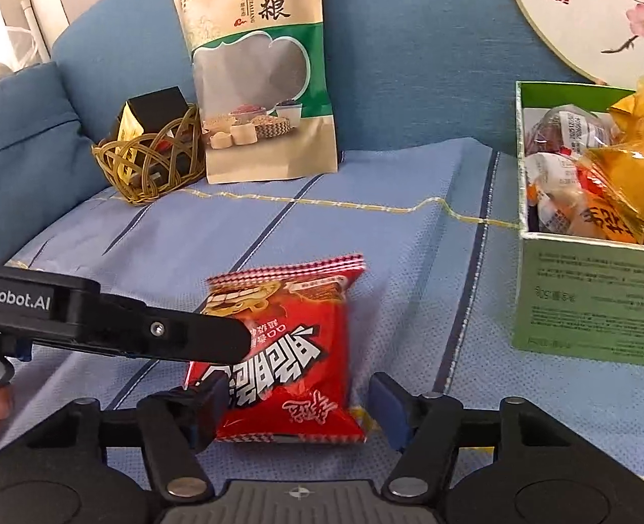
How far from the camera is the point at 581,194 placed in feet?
0.516

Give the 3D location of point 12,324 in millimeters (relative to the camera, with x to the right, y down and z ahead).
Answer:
(-90, 17, 81)

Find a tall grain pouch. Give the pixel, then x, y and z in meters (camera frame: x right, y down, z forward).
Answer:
(257, 72), at (-0.056, -0.174, 0.312)

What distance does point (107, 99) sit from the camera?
0.508m

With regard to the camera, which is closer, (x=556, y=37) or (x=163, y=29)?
(x=556, y=37)

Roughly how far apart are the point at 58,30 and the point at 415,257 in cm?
91.1

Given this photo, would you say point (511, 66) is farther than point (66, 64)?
No

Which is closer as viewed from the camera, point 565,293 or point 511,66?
point 565,293

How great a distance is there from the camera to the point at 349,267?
20.5cm

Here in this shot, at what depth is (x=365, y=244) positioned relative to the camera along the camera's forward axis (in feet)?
0.801

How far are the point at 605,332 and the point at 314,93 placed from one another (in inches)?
11.77

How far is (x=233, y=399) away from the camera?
13.6 centimetres

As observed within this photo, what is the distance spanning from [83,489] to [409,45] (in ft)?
1.189

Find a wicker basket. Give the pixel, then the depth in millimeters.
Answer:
(152, 163), 370 millimeters

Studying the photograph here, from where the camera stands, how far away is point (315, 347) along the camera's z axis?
0.143 meters

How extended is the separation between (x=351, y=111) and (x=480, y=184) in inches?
6.03

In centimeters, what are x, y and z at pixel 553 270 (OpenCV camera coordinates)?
(8.7, 0.2, 12.3)

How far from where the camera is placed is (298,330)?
0.492ft

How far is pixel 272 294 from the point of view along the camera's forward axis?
173 mm
